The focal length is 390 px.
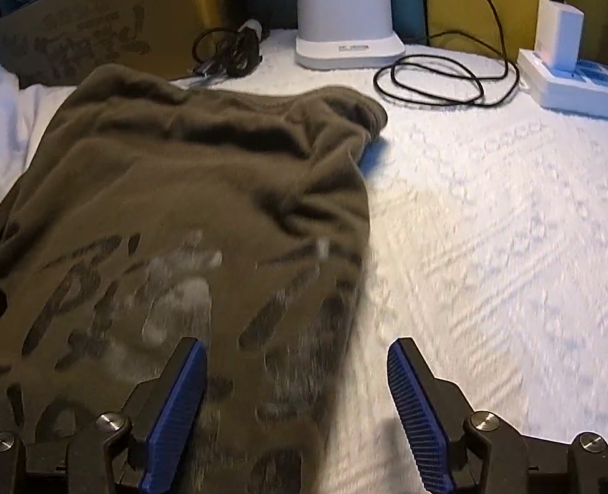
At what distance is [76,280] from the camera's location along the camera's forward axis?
5.64 inches

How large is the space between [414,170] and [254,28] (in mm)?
254

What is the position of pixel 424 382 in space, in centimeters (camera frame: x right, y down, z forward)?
(3.2, 3.5, 9.3)

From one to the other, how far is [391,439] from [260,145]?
0.157 meters

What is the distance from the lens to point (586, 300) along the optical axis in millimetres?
144

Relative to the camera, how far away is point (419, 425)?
0.286 ft

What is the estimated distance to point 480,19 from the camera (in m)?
0.302

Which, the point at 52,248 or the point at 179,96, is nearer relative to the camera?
the point at 52,248

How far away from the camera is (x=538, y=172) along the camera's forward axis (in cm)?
20.4

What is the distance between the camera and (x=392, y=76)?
0.953 feet

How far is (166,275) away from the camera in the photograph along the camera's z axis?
144 millimetres

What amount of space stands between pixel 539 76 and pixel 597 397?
0.826ft

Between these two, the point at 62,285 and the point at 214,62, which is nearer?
the point at 62,285

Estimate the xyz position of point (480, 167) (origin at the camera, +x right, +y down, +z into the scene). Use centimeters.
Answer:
(10.7, -4.8, 21.2)

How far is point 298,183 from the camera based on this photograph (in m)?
0.166

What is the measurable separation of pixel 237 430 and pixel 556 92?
1.037 feet

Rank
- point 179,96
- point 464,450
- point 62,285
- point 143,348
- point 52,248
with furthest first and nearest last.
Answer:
1. point 179,96
2. point 52,248
3. point 62,285
4. point 143,348
5. point 464,450

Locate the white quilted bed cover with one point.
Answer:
[582, 272]
